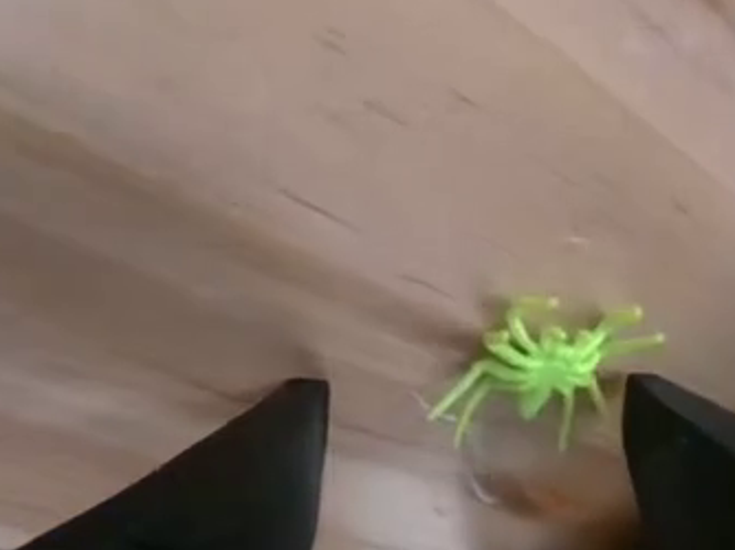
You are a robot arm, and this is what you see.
> Depth reading at the spider trinket at <540, 368>?
A) 10.6 centimeters B) 6.2 centimeters C) 31.1 centimeters D) 18.1 centimeters
A
> Operator question: how far should I jog the arm left/right and up/down to center on the spider trinket at <540, 368>?
0.8 centimeters to the right, 0.6 centimeters up
